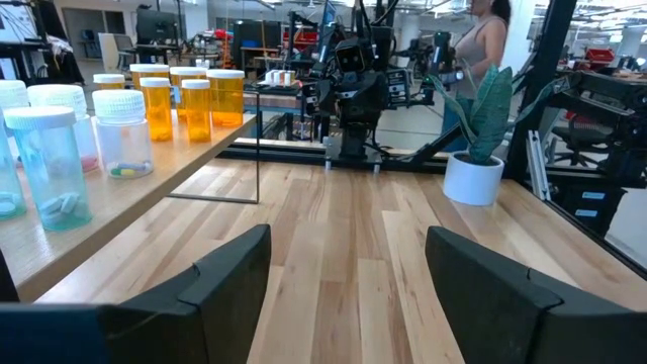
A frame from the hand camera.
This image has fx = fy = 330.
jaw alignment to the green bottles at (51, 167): left: 15 cm, up: 1 cm
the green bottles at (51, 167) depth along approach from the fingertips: 6 cm
